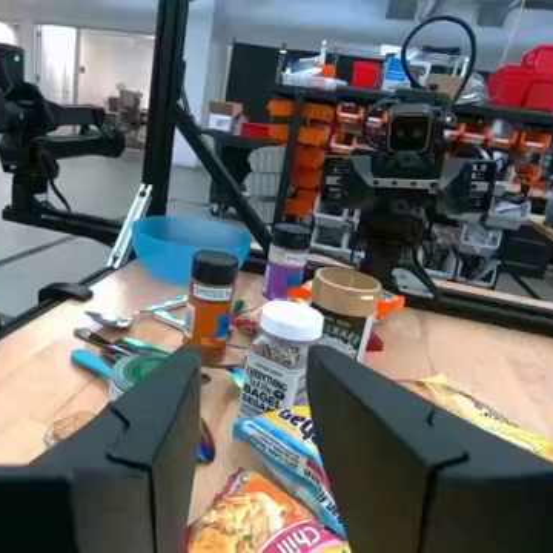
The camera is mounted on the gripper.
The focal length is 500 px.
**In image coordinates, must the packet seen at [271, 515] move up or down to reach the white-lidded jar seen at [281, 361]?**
up

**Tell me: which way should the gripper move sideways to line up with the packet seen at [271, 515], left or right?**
right

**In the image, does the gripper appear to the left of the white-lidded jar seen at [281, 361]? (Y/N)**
Y

